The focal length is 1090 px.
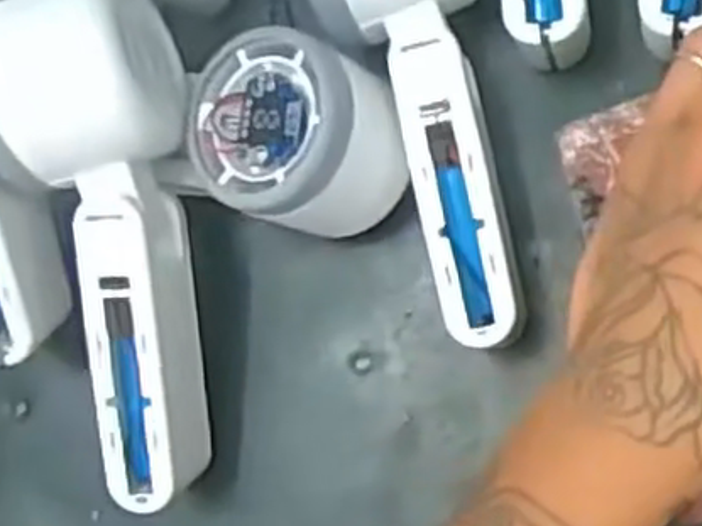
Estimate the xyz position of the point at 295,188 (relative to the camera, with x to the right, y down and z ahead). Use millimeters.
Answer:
(-16, -22, 344)

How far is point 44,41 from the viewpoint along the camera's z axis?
14.31 inches

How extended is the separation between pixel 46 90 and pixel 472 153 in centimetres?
13.3

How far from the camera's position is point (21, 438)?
424 mm

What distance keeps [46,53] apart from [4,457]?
15.5 centimetres

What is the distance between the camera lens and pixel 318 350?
0.394 meters

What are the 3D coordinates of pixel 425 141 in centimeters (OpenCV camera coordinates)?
(2.5, -3.8, 35.0)

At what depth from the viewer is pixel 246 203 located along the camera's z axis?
35.5 centimetres

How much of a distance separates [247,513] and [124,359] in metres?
0.079

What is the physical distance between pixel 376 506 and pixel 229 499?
5.6cm

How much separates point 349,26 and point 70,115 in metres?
0.093

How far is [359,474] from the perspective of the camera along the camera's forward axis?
0.382 meters

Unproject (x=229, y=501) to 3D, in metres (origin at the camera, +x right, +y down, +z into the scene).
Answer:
(-0.043, 0.087, 0.397)

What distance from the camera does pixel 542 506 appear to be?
0.920 ft

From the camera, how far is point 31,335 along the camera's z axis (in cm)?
38.1

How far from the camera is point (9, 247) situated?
37.2 cm

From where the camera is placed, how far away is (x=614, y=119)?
0.334 meters
